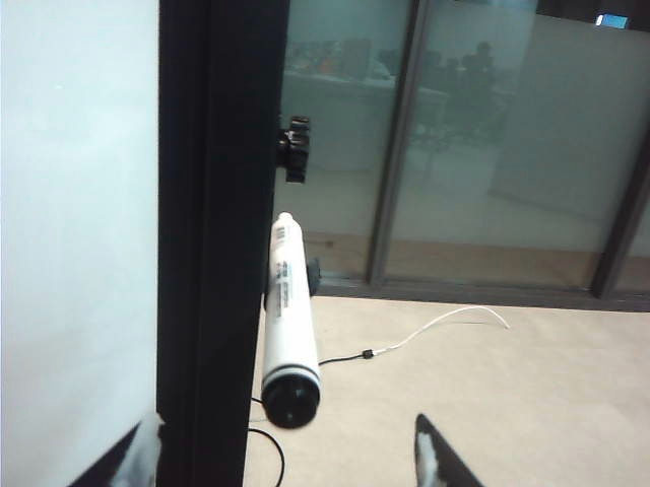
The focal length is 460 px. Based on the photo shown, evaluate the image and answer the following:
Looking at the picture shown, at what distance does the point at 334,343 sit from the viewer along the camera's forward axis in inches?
63.82

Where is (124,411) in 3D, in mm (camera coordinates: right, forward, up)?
(-78, 176, -64)

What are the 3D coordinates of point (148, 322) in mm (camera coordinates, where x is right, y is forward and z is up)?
(-64, 163, -28)

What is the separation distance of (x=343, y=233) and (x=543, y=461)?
101.4 cm

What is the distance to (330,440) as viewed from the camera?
1215mm

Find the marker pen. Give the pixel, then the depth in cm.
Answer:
[287, 327], 13.6 cm

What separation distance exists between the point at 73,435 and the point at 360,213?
65.79 inches

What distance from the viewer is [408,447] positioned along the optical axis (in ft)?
4.038

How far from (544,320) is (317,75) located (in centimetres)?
136.2

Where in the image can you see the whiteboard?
(76, 222)

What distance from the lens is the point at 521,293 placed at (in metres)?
2.035

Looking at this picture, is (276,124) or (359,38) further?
(359,38)

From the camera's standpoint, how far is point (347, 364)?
1.519m

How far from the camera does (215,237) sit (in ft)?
0.471

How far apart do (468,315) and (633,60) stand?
3.693 feet

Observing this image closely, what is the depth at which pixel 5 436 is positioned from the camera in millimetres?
174

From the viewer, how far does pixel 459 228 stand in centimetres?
189.3

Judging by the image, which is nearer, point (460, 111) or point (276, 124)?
point (276, 124)
